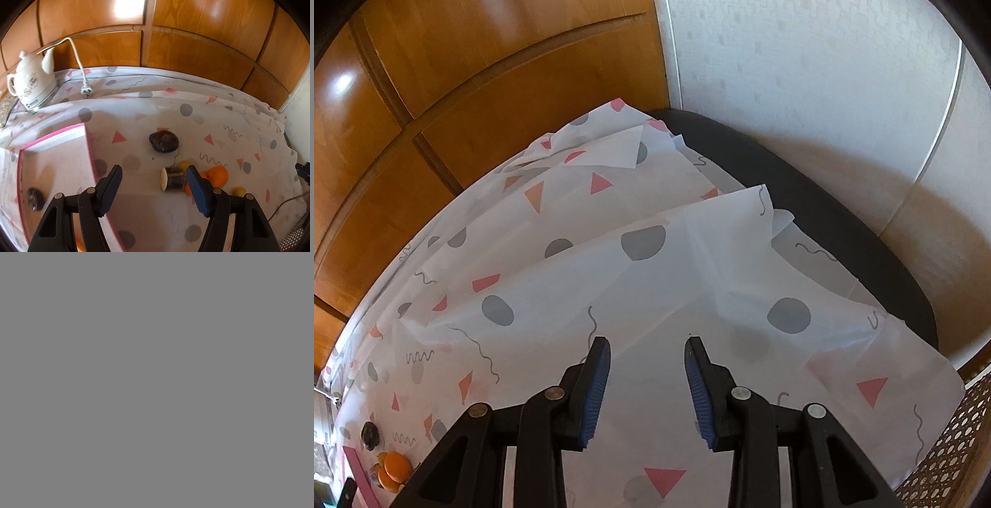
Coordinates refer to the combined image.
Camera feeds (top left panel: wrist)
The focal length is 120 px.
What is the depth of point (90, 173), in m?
0.162
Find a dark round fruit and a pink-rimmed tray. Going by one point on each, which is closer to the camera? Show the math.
Dark round fruit: pixel (163, 142), depth: about 19.1 cm
Pink-rimmed tray: pixel (52, 133), depth: about 16.1 cm
Comparison: 16.1 < 19.1
Closer to the camera: pink-rimmed tray
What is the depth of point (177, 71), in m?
0.333
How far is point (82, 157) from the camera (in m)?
0.174
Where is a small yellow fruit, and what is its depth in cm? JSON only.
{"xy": [239, 191], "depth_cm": 16.0}
